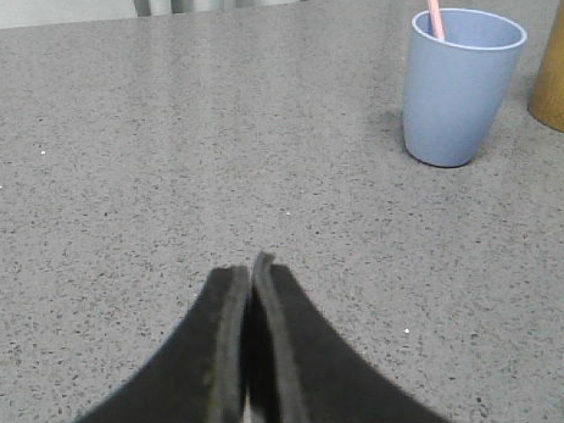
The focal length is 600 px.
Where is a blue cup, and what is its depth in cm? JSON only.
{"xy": [457, 83], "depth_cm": 41.7}
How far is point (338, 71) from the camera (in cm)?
61.3
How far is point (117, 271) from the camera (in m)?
0.37
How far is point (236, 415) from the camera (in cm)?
8.0
